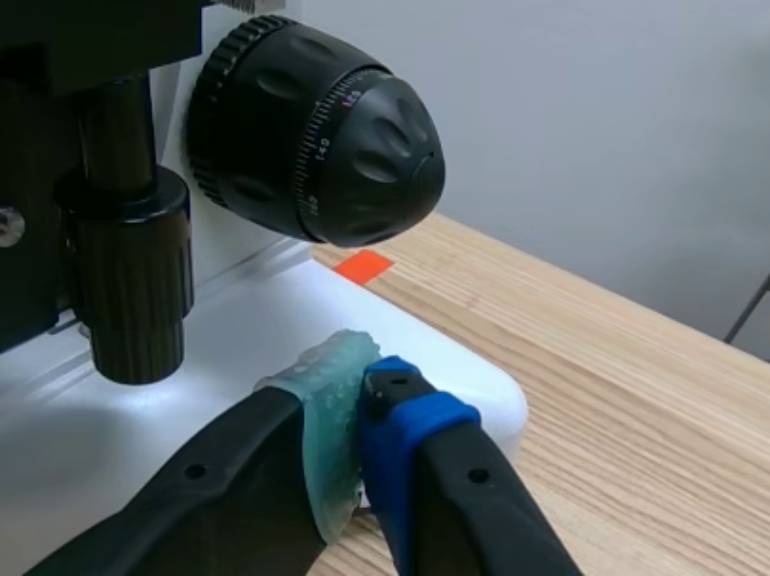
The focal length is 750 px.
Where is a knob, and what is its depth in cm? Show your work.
Pixel: (314, 132)
Edges: (194, 86), (439, 194)
Size in pixels = sqrt((439 - 194)^2 + (194 - 86)^2) = 268 px
Real size: about 7.0 cm
Depth = focal length * real size / size in pixels = 750 * 7.0 / 268 = 19.6 cm
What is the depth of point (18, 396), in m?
0.193
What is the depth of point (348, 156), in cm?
18.8
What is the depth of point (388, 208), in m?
0.197
